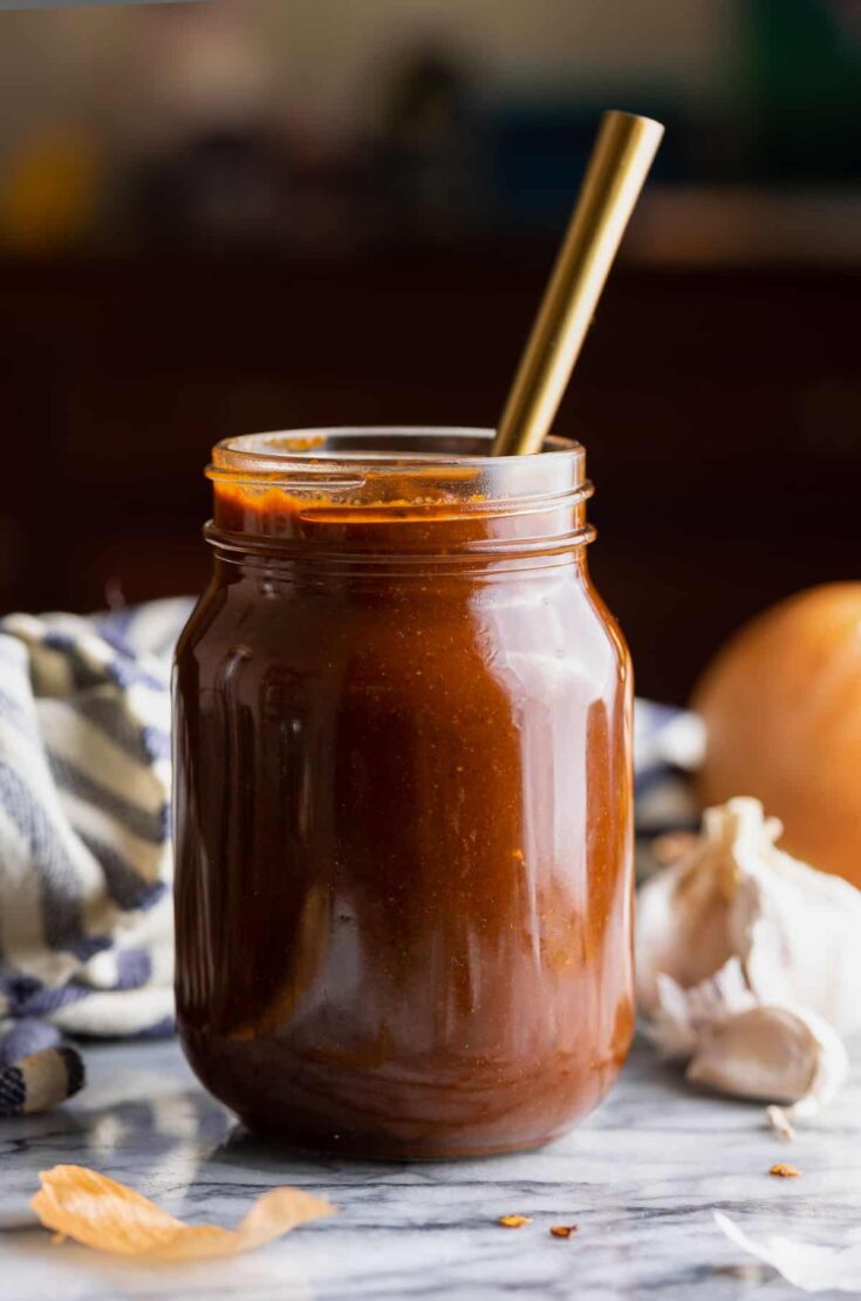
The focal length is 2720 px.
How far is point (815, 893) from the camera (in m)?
0.541
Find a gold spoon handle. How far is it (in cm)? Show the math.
Location: (576, 279)
Edge pixels: (514, 453), (636, 117)
Apparent size = √((636 - 514)² + (453 - 117)²) = 357 px
True size ≈ 6.4 cm
Distance = focal length · true size / apparent size = 2720 · 6.4 / 357 = 48.8 cm
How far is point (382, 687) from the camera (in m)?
0.460
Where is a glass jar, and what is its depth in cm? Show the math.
Location: (403, 794)
Edge pixels: (388, 429), (414, 1153)
Apparent size = √((414 - 388)² + (1153 - 429)²) = 724 px
True size ≈ 12.5 cm
Distance = focal length · true size / apparent size = 2720 · 12.5 / 724 = 47.0 cm
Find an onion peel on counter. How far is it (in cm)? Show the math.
Location: (155, 1226)
Edge pixels: (33, 1207), (332, 1213)
Apparent size = √((332 - 33)² + (1213 - 1207)²) = 299 px
True size ≈ 4.9 cm
Distance = focal length · true size / apparent size = 2720 · 4.9 / 299 = 44.6 cm
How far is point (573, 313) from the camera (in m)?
0.487
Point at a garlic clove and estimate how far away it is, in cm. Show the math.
Location: (773, 1057)
Edge pixels: (696, 1050), (848, 1067)
Apparent size = √((848 - 696)² + (1067 - 1050)²) = 153 px
True size ≈ 2.9 cm
Distance = focal length · true size / apparent size = 2720 · 2.9 / 153 = 51.6 cm
